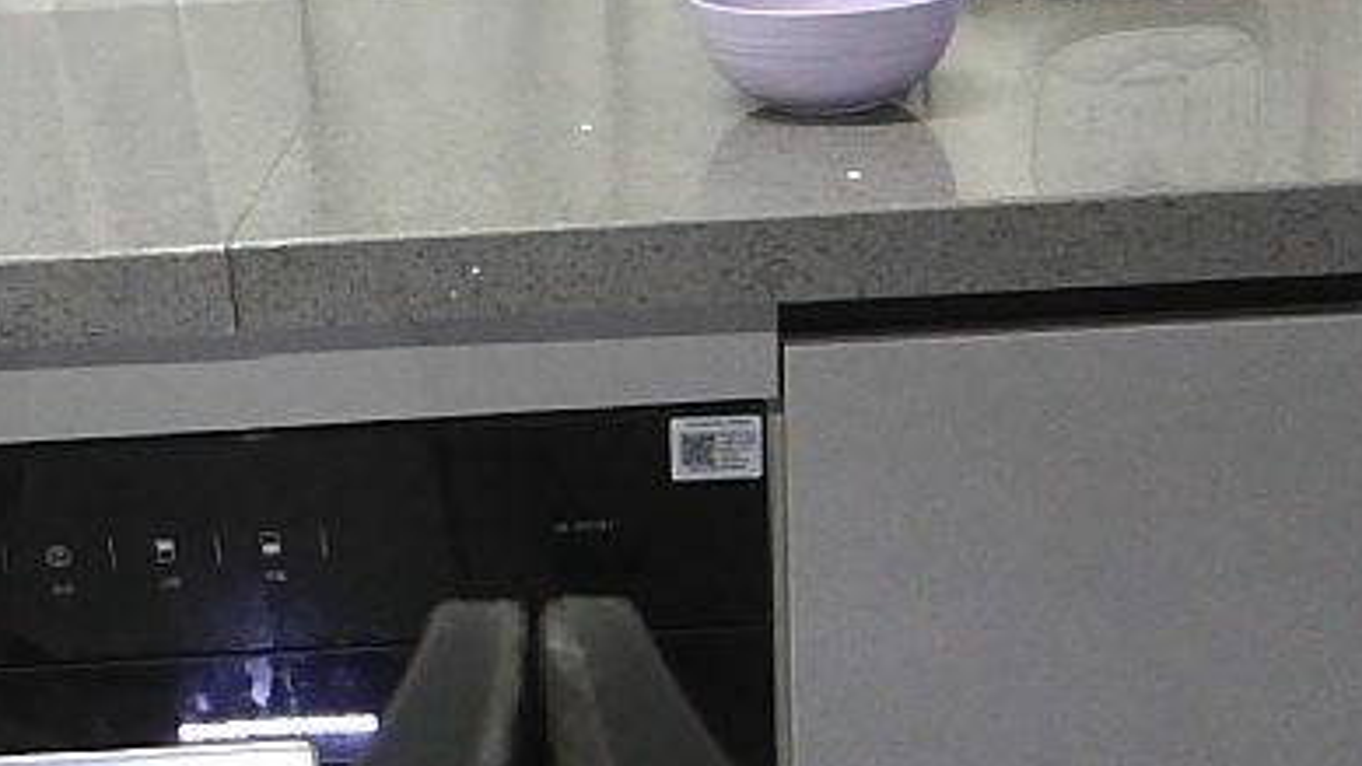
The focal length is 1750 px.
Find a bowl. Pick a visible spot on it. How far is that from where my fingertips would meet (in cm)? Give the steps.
Where the fingertips would meet: pixel (540, 731), depth ≈ 12.0 cm
Bowl: pixel (814, 36), depth ≈ 81.5 cm
Forward = object depth - fingertip depth = 81.5 - 12.0 = 69.5 cm
Right of the fingertips ≈ 12.7 cm
Down from the fingertips ≈ -15.0 cm
Distance = √(forward² + right² + down²) = √(69.5² + 12.7² + (-15.0)²) = 72.2 cm
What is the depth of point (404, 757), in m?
0.094
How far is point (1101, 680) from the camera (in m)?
0.797
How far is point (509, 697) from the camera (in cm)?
10.1
